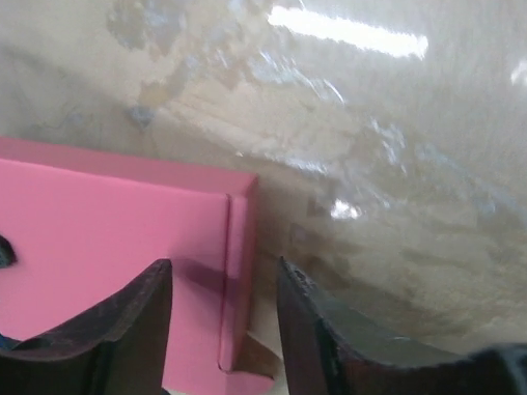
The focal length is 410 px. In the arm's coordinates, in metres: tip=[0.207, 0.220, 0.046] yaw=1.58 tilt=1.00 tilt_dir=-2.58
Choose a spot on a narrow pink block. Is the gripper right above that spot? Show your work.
Narrow pink block: pixel (86, 216)
Going straight down, the gripper lands at: (223, 265)
Gap right in the image ≈ -0.046 m
Gap up in the image ≈ 0.017 m
Image right, in the arm's axes = (cos(yaw), sin(yaw)) = (cos(1.58), sin(1.58)) = (-0.009, 1.000)
Image up, in the arm's axes = (-sin(yaw), cos(yaw)) = (-1.000, -0.009)
Move = gap right * image right + gap up * image up = -0.046 * (-0.009, 1.000) + 0.017 * (-1.000, -0.009) = (-0.017, -0.046) m
Goal = tip + move = (0.207, 0.220) + (-0.017, -0.046) = (0.190, 0.174) m
Distance to move = sqrt((-0.017)^2 + (-0.046)^2) = 0.049 m
Lined up (within 0.02 m)? 0.049 >= 0.02, so no
